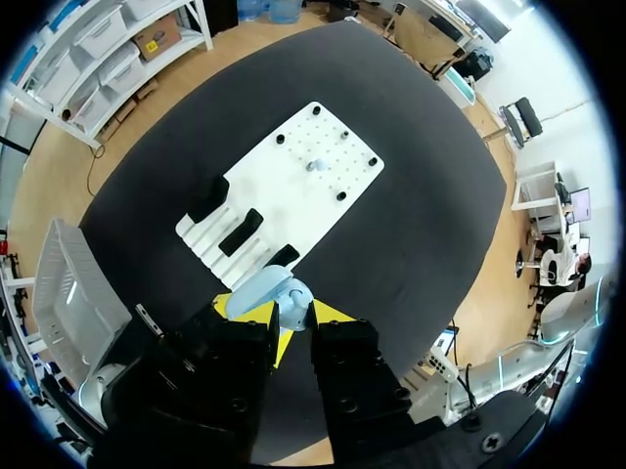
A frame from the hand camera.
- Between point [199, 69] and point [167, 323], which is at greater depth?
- point [199, 69]
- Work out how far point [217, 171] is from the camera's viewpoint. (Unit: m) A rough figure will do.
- 0.27 m
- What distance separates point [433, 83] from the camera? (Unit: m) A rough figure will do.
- 0.36 m
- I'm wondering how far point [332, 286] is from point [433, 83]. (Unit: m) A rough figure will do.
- 0.56 m
